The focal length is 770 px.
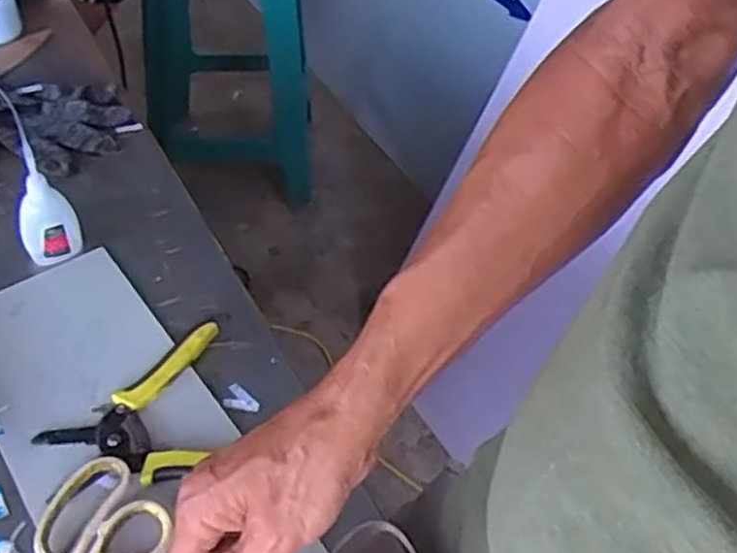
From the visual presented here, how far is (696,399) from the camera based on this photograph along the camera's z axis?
25.0cm

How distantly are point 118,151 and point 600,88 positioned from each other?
0.473 metres

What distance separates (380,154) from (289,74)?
346 mm

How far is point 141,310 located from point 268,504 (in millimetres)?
269

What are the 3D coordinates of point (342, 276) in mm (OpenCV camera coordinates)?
(-57, -1, 1675)

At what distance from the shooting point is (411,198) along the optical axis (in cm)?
198.5

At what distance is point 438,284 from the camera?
1.258 ft

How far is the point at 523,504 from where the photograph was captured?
0.974 ft

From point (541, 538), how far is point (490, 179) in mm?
178

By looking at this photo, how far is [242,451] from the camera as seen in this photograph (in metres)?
0.367

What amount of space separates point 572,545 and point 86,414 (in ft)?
1.182

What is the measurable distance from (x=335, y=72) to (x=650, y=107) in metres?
1.551

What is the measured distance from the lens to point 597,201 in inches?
15.87

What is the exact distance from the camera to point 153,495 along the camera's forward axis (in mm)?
483

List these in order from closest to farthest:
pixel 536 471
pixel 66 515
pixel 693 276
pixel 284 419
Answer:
pixel 693 276, pixel 536 471, pixel 284 419, pixel 66 515

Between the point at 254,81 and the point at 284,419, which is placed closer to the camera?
the point at 284,419

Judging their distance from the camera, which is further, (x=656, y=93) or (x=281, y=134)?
(x=281, y=134)

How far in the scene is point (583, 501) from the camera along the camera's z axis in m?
0.268

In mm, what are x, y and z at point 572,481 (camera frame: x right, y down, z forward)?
(68, 69, 274)

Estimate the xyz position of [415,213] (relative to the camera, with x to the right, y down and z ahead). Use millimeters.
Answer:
(113, -155, 1938)

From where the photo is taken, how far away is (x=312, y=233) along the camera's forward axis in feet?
5.761

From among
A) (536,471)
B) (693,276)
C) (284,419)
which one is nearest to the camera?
(693,276)
